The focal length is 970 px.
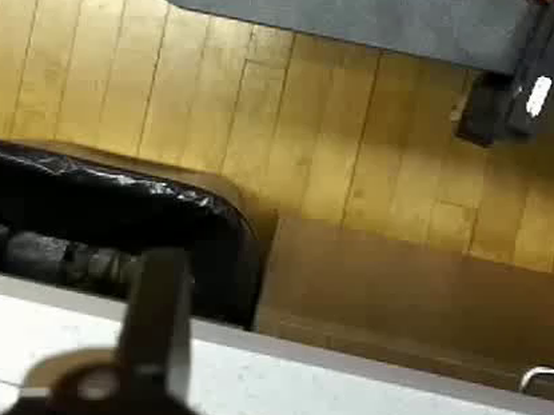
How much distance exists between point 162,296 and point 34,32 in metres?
1.247

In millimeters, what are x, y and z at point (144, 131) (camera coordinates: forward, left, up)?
(1334, 182, 105)

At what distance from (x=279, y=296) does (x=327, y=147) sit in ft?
1.935

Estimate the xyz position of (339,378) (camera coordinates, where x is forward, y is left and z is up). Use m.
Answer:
(0.463, -0.029, -0.080)

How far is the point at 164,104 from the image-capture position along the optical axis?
1328 millimetres

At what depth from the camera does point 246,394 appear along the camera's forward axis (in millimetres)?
465

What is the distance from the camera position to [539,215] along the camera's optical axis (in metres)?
1.323

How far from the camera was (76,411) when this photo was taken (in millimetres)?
108

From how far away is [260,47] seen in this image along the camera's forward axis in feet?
4.301

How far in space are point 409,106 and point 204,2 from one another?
852mm

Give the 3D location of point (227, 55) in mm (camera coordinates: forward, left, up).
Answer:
(1314, 67, 207)

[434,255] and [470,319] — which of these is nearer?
[470,319]

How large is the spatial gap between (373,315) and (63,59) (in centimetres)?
72.3

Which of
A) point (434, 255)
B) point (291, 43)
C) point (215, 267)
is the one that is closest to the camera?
point (215, 267)

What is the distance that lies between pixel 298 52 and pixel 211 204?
0.536 meters

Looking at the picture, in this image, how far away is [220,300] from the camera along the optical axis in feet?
2.634

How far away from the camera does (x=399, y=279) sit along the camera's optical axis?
3.202 ft

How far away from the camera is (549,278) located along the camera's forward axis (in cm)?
122.2

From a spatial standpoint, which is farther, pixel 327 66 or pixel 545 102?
pixel 327 66

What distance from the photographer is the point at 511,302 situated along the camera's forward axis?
0.982 meters

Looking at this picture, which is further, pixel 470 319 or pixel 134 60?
pixel 134 60

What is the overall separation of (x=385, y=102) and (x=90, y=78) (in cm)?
40.4

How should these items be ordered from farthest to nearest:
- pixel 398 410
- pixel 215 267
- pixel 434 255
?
1. pixel 434 255
2. pixel 215 267
3. pixel 398 410
